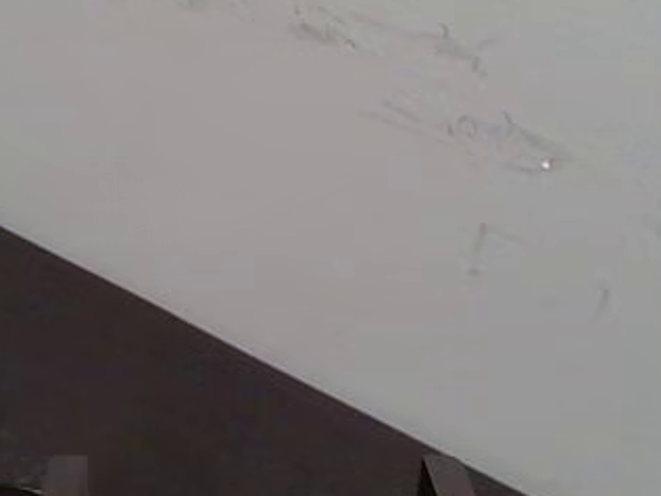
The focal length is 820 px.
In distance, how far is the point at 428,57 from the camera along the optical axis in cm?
37.2

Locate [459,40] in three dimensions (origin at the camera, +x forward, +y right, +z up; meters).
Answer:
(0.367, 0.056, 0.091)

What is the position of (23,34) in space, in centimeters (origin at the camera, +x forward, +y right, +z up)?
(40.2, -15.6, 10.9)

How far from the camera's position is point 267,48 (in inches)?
15.09

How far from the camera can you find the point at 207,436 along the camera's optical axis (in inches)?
14.52

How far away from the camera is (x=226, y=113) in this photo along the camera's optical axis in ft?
1.305

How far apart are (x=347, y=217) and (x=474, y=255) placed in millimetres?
63

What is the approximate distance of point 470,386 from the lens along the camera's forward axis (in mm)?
427

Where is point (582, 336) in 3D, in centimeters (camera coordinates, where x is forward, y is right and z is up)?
(40.6, 11.8, -4.2)

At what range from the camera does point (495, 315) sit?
41.0cm

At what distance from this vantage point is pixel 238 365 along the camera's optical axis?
0.426 m

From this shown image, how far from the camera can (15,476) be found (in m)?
0.300

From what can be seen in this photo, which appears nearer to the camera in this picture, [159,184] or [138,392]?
[138,392]

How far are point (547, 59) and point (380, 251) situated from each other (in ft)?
0.381

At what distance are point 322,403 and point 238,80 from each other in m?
0.170

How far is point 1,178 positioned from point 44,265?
56 millimetres

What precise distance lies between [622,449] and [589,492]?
0.101ft

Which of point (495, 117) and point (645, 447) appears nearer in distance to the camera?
point (495, 117)

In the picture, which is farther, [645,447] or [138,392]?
[645,447]

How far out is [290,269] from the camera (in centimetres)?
42.2

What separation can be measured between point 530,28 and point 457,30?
0.030 metres
